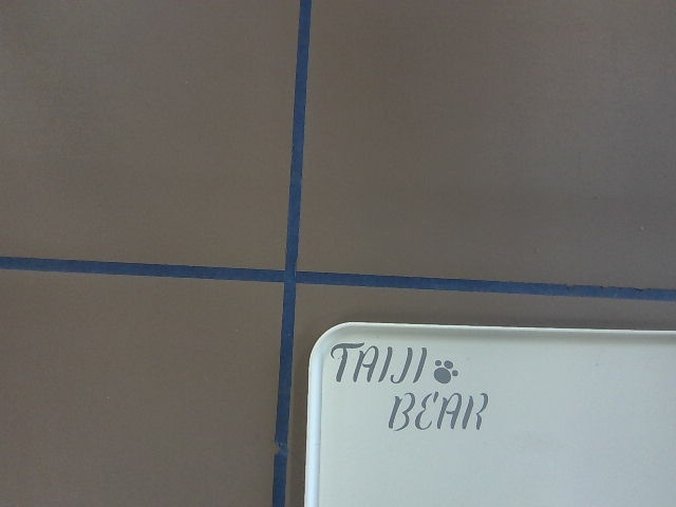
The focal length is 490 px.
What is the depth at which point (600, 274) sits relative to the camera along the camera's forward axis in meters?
0.419

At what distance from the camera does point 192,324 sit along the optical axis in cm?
39.3

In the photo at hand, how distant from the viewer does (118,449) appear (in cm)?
38.0

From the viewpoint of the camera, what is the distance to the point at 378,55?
16.77 inches

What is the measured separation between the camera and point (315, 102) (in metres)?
0.418

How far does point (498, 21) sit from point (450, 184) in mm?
156

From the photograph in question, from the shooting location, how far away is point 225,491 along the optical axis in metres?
0.381

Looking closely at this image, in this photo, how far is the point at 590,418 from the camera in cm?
40.4

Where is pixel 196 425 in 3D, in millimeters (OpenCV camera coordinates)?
(-111, 132, 385)

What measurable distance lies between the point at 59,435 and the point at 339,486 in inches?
8.67

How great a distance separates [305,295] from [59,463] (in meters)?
0.228

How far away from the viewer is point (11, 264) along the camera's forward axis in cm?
38.9

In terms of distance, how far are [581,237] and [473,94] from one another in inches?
6.07

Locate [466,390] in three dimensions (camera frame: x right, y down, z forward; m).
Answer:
(0.104, 0.109, 0.400)

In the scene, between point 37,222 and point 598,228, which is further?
point 598,228

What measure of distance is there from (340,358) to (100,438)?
7.70 inches

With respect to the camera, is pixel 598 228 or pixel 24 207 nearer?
pixel 24 207

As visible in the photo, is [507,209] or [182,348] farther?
[507,209]

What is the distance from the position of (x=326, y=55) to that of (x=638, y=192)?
0.297 meters

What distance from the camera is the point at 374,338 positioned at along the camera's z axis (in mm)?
399

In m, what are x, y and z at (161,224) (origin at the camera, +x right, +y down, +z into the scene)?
(-0.144, -0.026, 0.399)
